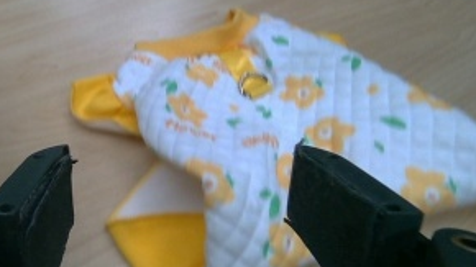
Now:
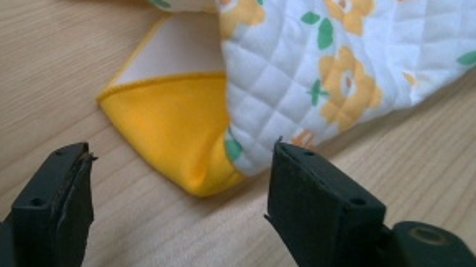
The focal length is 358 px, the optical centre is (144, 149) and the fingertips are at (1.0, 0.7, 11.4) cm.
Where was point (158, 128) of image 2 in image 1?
[151, 255]
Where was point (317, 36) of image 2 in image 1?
[269, 208]
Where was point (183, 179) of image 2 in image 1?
out of view
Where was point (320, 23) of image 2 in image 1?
[271, 198]
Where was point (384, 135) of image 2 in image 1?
out of view
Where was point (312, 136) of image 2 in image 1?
out of view
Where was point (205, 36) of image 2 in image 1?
[191, 187]
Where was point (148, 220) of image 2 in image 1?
out of view
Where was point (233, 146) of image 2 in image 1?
out of view
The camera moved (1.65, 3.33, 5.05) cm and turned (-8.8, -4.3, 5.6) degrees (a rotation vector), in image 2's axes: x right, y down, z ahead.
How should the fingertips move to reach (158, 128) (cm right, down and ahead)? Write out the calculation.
Same point in image 1: (151, 255)
Lens distortion: small
Corrected for the turn = (151, 255) rotated by (8.8, 4.3, -5.6) degrees = (185, 195)
Parallax in y = 195 − 128 = 67 px
Pixels from centre = 195 − 149 = 46 px
Depth = (focal length × move down − pixels from centre × move ahead) ÷ parallax = (358 × 3.33 − 46 × 5.05) ÷ 67 = (1192.14 − 232.3) ÷ 67 = 959.84 ÷ 67 = 14.3 cm
Right of the camera = (x − centre x) × depth ÷ focal length = (158 − 144) × 14.3 ÷ 358 = 0.6 cm
Down from the camera = (y − centre y) × depth ÷ focal length = (128 − 149) × 14.3 ÷ 358 = -0.8 cm
From the fingertips = (right, down, depth) − fingertips = (0.6, -0.8, 14.3) − (1.0, 0.7, 11.4) = (-0.4, -1.5, 2.9) cm
Is that point where the fingertips would close? no
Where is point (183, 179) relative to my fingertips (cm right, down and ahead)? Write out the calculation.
Same point in image 1: out of view, so can't triangulate
Depth ≈ 13.1 cm
Right of the camera = (x − centre x) × depth ÷ focal length = (183 − 144) × 13.1 ÷ 358 = 1.4 cm
Down from the camera = (y − centre y) × depth ÷ focal length = (179 − 149) × 13.1 ÷ 358 = 1.1 cm
From the fingertips = (right, down, depth) − fingertips = (1.4, 1.1, 13.1) − (1.0, 0.7, 11.4) = (0.4, 0.4, 1.7) cm
Is that point where the fingertips would close? no
